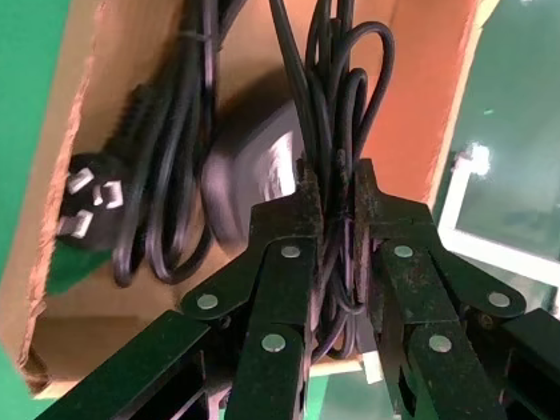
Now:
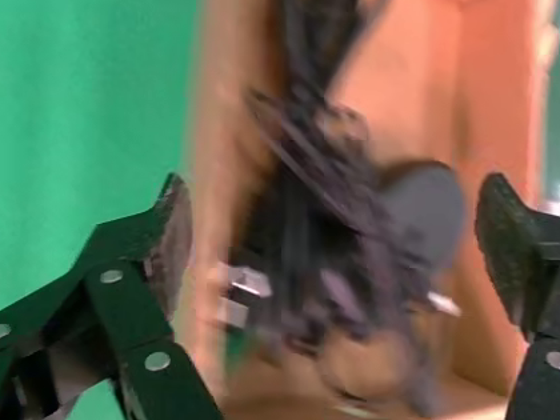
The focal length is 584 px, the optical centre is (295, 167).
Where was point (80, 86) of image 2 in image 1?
out of view
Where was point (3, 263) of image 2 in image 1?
out of view
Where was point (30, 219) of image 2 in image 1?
out of view
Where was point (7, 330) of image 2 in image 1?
on the gripper
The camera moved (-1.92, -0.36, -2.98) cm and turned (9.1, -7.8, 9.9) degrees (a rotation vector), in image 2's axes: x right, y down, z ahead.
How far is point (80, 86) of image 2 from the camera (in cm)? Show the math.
In image 1: out of view, so can't triangulate
Estimated depth ≈ 23.3 cm
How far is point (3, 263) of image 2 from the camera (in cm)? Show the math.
In image 1: out of view, so can't triangulate
Estimated depth ≈ 21.4 cm
